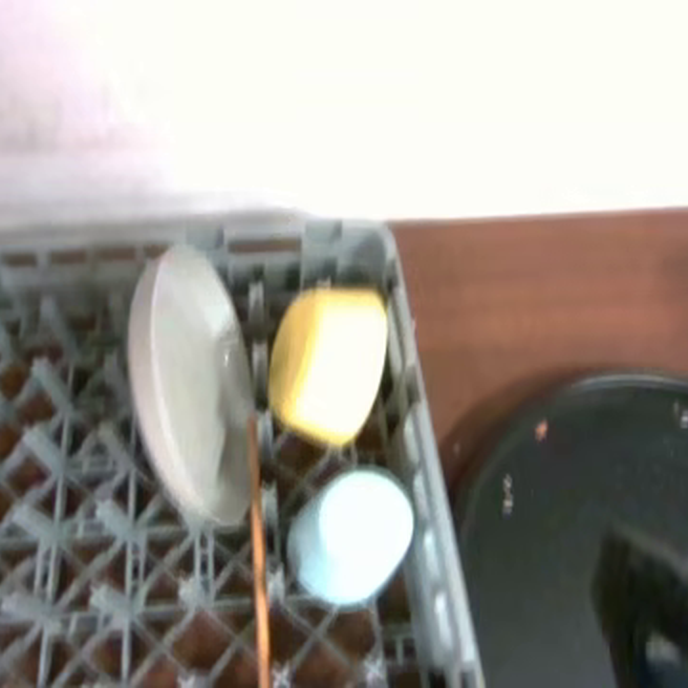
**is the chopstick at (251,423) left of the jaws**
yep

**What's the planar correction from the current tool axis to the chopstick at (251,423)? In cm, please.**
3.4 cm to the left and 18.3 cm down

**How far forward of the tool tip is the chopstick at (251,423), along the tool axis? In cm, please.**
31.9 cm

